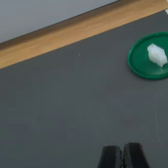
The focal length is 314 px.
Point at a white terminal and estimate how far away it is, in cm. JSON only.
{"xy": [156, 55], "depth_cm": 43.0}
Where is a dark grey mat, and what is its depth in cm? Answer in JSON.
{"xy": [45, 124], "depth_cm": 43.4}
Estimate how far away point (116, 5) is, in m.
0.563
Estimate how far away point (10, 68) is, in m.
0.538
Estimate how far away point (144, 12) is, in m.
0.525
